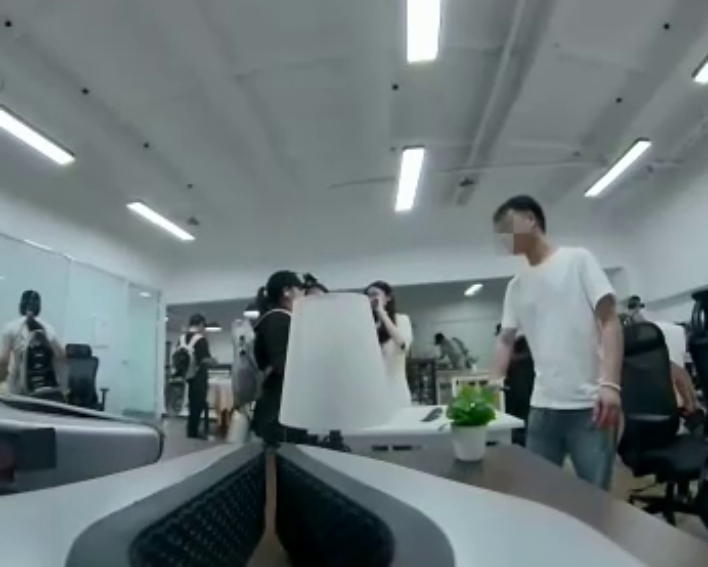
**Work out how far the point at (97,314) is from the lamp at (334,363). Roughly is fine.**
The distance is about 4.3 metres.

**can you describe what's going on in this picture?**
it's a bright indoor workspace with several people standing around, some of them wearing backpacks. desks, black office chairs and glass panels fill the room, and long ceiling lights run overhead. the gripper's jaws show at the bottom edge.

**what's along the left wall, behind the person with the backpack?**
glass panels

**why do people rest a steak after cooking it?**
resting lets the juices settle back into the meat so fewer run out when you cut it.

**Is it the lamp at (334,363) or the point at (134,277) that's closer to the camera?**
The lamp at (334,363) is nearer.

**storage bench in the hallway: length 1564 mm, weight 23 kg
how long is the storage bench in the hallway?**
the storage bench is 1564 mm long.

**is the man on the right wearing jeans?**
yes, blue ones

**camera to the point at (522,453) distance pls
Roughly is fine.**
0.8 metres.

